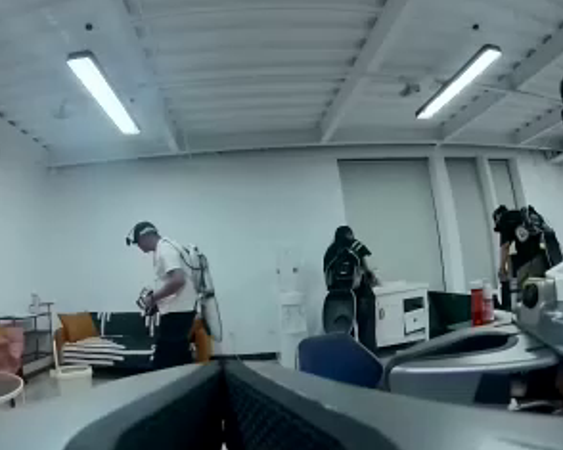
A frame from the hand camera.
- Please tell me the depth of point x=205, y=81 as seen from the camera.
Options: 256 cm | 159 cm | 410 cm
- 256 cm
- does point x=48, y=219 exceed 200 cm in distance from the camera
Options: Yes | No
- Yes
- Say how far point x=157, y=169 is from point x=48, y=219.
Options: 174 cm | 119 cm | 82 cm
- 174 cm
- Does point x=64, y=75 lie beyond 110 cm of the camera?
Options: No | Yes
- Yes
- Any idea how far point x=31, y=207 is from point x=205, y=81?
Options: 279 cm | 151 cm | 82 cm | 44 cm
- 279 cm
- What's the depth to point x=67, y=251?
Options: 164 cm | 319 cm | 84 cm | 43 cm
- 319 cm
